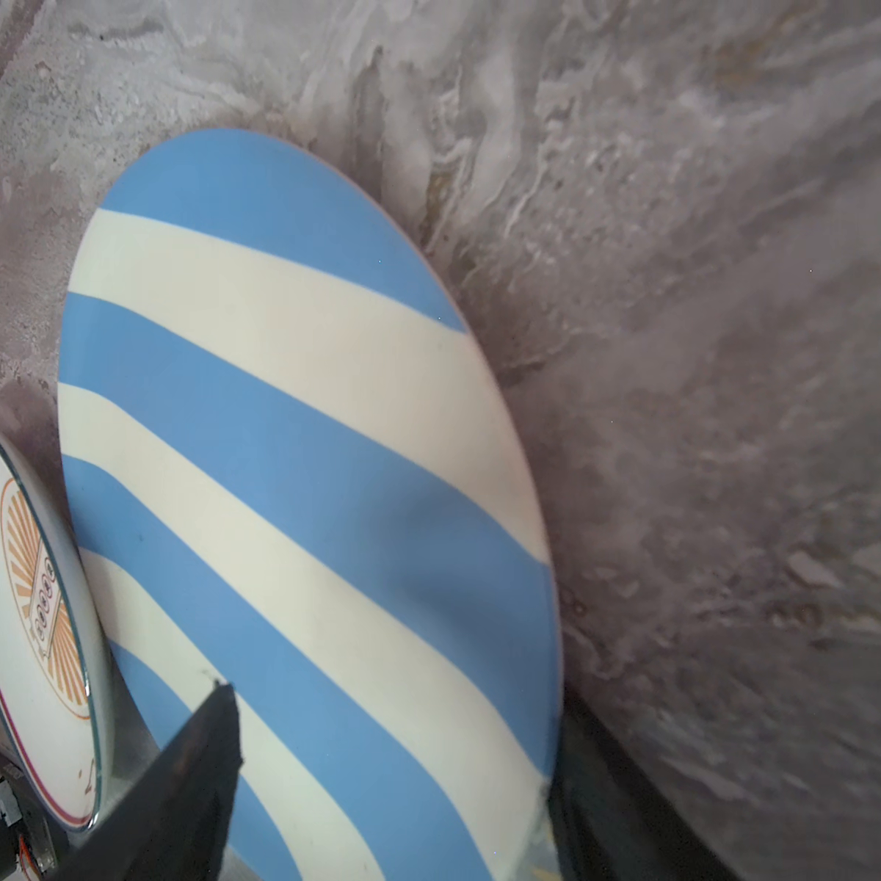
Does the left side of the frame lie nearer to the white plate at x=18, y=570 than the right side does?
yes
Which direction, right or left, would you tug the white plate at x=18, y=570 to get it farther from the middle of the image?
left
